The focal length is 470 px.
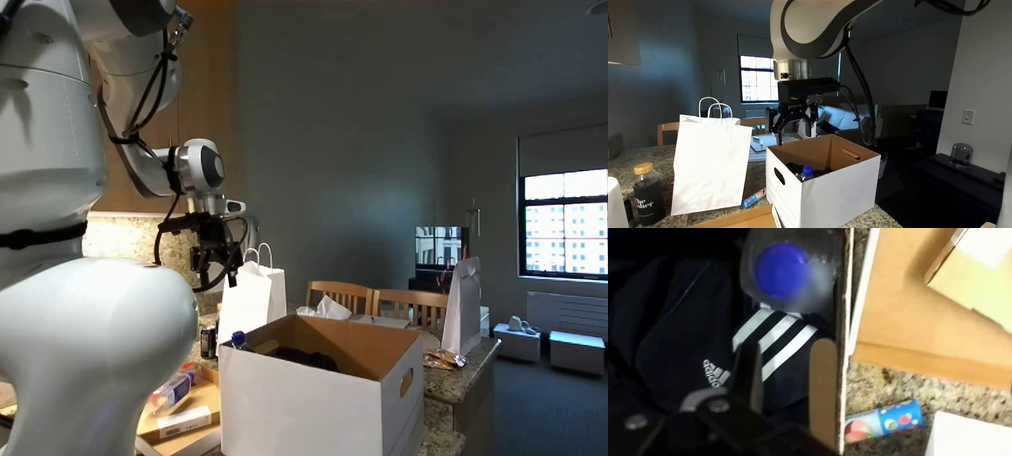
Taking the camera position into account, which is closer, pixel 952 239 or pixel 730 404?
pixel 730 404

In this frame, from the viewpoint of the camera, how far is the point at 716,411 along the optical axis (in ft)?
0.371

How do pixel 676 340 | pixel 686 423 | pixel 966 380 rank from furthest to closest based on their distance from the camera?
pixel 966 380
pixel 676 340
pixel 686 423

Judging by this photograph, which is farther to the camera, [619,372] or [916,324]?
[916,324]

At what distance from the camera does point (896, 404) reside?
62.1cm

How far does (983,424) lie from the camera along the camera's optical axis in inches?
22.58

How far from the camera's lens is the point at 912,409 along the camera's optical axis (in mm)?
597

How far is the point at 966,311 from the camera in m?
0.553

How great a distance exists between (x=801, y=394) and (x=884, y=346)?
19.8cm

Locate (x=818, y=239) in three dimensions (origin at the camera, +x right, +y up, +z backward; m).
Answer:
(0.005, 0.064, -0.287)

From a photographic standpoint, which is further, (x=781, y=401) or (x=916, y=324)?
(x=916, y=324)

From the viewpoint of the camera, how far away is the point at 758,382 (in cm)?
13.7

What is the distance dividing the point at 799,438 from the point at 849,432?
0.527 metres

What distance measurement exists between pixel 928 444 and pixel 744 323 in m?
0.315

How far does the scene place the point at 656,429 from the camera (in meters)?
0.106

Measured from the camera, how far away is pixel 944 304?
1.809 ft

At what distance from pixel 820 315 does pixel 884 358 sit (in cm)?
17.5

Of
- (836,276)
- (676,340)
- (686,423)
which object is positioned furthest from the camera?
(676,340)

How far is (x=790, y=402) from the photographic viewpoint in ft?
1.385

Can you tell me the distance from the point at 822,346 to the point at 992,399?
34.3 centimetres

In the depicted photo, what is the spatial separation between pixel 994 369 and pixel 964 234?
0.600ft

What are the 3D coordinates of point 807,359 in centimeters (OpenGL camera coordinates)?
(-0.2, -1.5, -40.3)

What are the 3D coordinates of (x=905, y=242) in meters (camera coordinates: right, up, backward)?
(0.107, 0.112, -0.522)
